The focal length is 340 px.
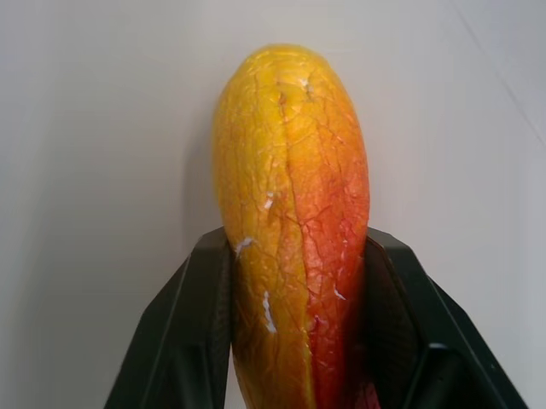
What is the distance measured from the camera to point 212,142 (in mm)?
85

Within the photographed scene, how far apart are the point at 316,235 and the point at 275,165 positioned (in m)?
0.016

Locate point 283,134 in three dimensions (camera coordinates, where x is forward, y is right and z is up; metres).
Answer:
(0.069, 0.003, 0.014)

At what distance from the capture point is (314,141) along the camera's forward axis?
0.232ft

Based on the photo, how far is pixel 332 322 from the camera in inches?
2.62

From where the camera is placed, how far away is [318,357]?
65 millimetres

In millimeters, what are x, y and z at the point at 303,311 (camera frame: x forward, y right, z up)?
(65, 7, -21)

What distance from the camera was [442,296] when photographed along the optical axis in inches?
2.42

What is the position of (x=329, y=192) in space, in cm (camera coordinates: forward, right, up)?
(7.0, 1.3, 0.2)

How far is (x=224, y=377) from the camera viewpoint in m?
0.065

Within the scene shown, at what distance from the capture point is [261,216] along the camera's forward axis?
6.8cm

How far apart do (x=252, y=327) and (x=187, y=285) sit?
0.018 metres

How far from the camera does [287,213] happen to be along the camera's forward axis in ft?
0.218

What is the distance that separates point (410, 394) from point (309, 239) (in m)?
0.032

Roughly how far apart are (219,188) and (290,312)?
3.2 cm

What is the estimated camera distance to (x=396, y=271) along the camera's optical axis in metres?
0.063

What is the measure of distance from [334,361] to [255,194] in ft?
0.120
